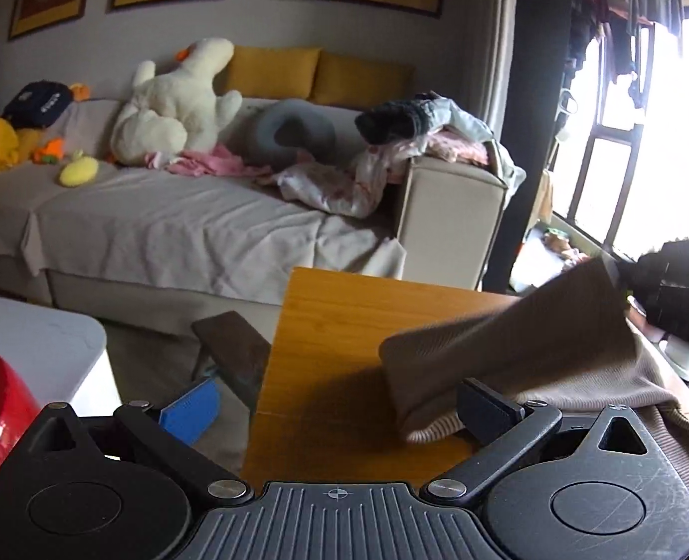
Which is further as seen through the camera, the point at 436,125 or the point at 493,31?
the point at 493,31

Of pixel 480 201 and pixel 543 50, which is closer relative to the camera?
pixel 480 201

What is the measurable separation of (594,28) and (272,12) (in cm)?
198.7

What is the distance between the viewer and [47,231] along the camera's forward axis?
851 millimetres

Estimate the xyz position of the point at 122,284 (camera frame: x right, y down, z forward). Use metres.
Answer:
(-0.628, 0.011, 0.923)

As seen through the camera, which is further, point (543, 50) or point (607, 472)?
point (543, 50)

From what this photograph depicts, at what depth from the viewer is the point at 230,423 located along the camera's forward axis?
83.0 centimetres

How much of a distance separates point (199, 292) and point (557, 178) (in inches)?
151.56

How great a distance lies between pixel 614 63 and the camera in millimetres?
1825

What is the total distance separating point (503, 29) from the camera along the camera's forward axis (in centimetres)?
94.4

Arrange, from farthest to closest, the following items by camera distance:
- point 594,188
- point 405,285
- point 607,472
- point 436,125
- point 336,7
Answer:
point 594,188 → point 336,7 → point 436,125 → point 405,285 → point 607,472

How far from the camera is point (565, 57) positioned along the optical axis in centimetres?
105.7

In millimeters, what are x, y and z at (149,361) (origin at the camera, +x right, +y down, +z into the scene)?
(-559, 233, 950)

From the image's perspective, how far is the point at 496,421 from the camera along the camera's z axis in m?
0.100

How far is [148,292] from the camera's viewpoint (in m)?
0.928

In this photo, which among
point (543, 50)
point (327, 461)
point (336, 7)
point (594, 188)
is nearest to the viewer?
point (327, 461)

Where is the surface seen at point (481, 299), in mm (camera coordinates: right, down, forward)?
(192, 27, 498)

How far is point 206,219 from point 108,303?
1.428 feet

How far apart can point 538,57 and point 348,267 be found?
1079mm

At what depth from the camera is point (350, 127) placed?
127.6cm

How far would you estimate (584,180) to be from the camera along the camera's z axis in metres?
2.951

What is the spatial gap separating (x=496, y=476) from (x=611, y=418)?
4.1 cm

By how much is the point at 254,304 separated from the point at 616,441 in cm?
89.7
